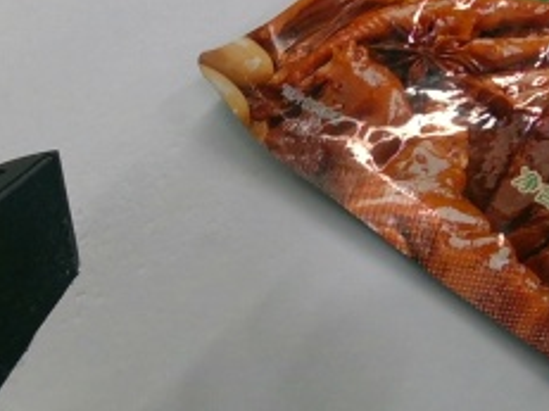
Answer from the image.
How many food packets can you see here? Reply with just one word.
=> One
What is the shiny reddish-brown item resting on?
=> a plain pale grey surface
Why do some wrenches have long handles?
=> A longer handle gives more leverage, so it takes less force to turn a tight bolt.
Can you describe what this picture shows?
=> A glossy food packet printed with reddish-brown saucy food lies on a pale surface, with a black gripper part at the left edge.
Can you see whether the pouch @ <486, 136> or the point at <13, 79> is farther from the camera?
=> point at <13, 79>
